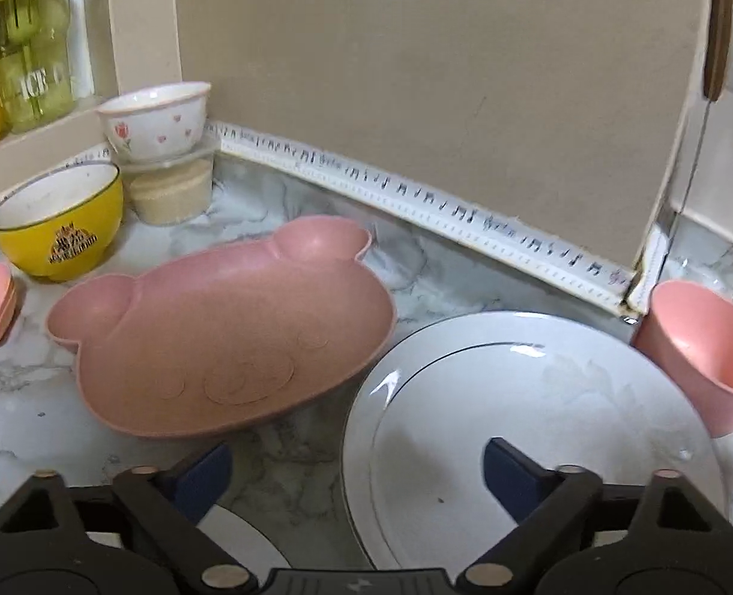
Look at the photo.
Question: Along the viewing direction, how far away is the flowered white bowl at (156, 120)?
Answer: 13.1 inches.

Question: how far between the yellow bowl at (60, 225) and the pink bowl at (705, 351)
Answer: 19.7 inches.

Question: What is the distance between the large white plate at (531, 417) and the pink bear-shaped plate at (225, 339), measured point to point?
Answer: 7.7 inches.

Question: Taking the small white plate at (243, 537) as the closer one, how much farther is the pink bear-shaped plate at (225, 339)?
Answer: 4.3 inches.

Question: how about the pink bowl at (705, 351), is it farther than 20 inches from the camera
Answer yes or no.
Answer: No.

